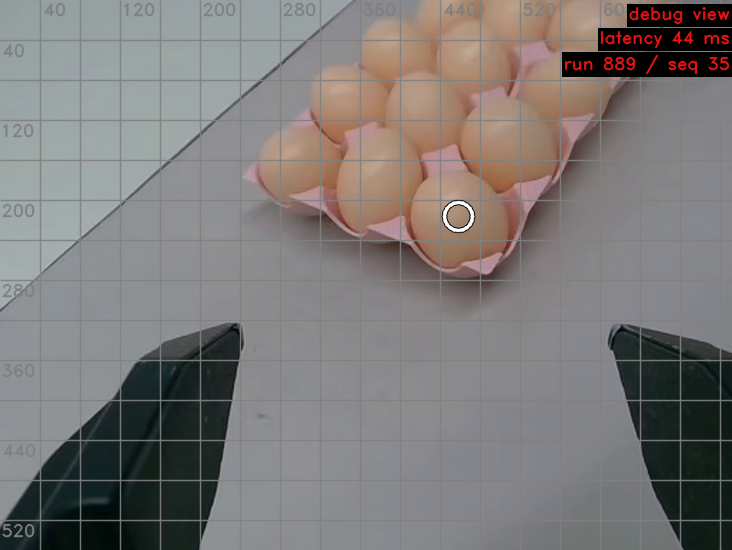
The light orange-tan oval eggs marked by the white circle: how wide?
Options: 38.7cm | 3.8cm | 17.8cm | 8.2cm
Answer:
3.8cm
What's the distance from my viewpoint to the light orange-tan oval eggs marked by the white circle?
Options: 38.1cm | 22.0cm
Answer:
22.0cm
